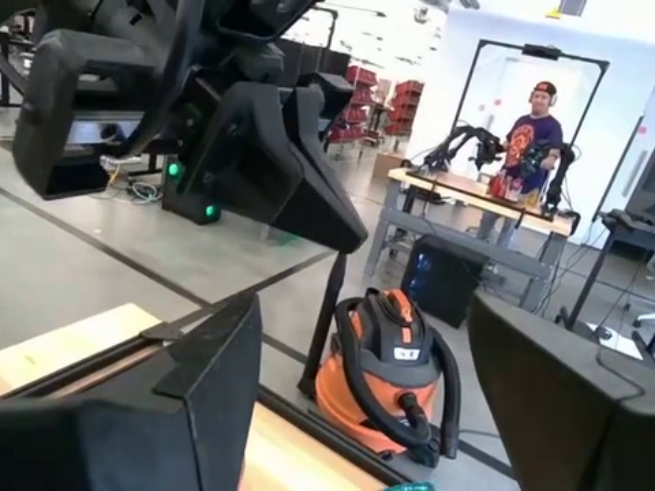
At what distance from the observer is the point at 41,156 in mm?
138

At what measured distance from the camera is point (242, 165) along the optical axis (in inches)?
7.53

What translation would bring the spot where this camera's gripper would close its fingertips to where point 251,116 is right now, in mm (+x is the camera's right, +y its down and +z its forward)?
(-39, -70, 68)

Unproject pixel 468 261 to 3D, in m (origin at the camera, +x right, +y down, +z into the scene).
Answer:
(0.959, 0.106, 3.040)

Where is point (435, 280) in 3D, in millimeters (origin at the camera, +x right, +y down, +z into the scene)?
(760, 243, 3137)

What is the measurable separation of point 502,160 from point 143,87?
11.537 ft

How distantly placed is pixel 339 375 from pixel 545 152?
2378 millimetres

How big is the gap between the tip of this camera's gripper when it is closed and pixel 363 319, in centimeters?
170.2

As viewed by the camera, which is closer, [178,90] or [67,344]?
[178,90]

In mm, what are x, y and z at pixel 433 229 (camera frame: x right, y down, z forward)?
(797, -120, 3374)

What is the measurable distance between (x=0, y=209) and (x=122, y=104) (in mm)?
3773

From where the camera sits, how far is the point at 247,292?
2.854 metres

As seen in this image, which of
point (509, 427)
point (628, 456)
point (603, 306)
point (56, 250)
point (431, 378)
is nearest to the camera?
point (628, 456)

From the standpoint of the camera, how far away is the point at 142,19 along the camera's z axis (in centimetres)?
18.8

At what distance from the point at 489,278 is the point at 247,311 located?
353.8 cm

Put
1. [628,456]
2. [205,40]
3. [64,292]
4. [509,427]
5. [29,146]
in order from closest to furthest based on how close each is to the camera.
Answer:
1. [628,456]
2. [509,427]
3. [29,146]
4. [205,40]
5. [64,292]

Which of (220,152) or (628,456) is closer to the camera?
(628,456)

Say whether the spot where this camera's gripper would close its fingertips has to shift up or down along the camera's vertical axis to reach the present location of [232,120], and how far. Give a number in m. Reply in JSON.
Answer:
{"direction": "up", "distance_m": 0.067}

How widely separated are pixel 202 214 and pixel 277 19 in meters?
3.629

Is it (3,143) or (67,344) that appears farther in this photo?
(3,143)

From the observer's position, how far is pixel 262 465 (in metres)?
0.619

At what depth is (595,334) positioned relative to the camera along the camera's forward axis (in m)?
3.263

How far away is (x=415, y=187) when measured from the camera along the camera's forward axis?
350.3 centimetres

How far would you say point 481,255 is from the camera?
308.0cm

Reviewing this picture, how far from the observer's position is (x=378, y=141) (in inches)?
194.97

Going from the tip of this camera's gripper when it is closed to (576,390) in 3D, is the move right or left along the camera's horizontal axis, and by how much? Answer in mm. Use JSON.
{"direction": "right", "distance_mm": 28}

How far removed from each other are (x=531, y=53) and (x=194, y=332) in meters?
4.025
